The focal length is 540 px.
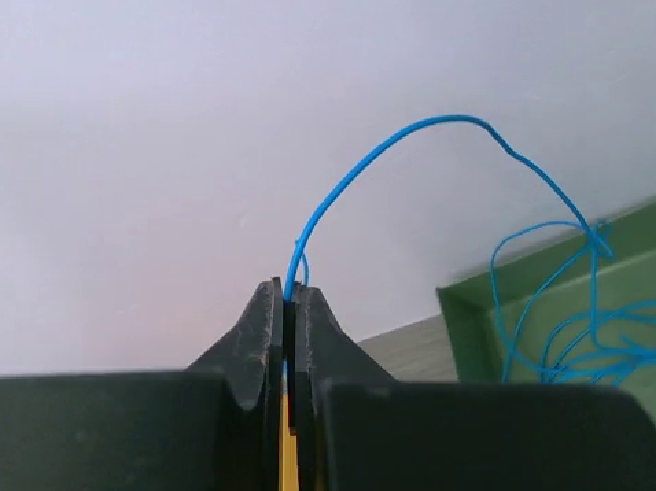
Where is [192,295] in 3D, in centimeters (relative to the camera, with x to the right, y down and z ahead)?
(-11.2, 4.1, 44.0)

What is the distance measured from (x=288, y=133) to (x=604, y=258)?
244mm

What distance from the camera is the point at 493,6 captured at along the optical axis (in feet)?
0.74

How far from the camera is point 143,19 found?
225 mm

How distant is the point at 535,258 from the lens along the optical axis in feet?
1.25

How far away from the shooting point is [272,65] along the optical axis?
0.811 ft

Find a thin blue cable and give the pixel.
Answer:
(397, 137)

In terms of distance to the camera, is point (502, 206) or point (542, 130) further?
point (502, 206)

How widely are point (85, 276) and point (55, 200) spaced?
0.10m

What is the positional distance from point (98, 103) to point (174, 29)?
6.4 centimetres

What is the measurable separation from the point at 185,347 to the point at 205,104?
1.080ft

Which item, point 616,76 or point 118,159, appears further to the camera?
point 118,159

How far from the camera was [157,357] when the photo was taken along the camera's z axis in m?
0.56

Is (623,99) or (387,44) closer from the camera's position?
(387,44)

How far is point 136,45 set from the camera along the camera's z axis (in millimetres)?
236

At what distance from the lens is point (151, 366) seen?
57.9 centimetres

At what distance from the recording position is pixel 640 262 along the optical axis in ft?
1.24

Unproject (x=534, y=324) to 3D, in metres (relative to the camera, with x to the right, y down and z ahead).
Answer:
(0.155, 0.059, 0.413)
